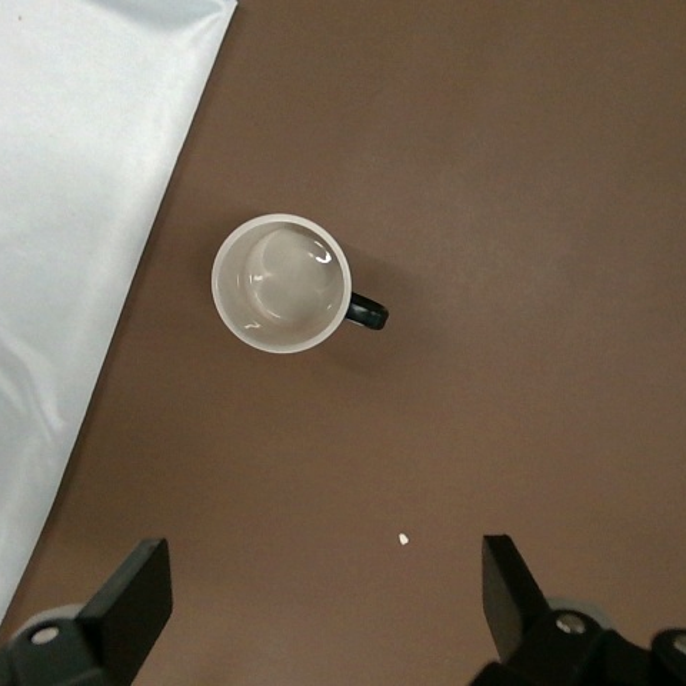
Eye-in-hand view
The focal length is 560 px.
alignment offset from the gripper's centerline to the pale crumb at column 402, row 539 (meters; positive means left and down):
(-0.05, 0.15)
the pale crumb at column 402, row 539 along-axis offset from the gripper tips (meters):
0.32
